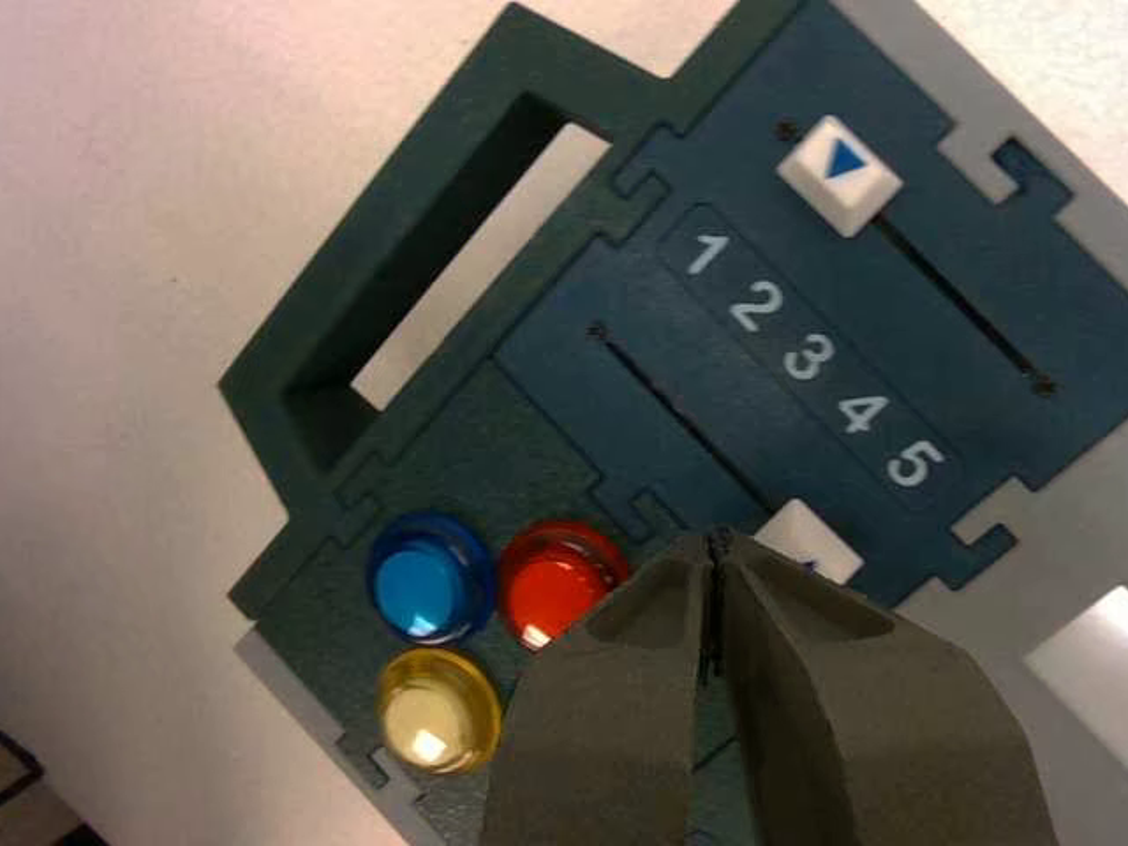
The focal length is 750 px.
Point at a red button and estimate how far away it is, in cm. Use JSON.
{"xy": [557, 586], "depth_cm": 16.1}
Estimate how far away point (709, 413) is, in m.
0.16
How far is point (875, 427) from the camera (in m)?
0.15
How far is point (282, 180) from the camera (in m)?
0.27
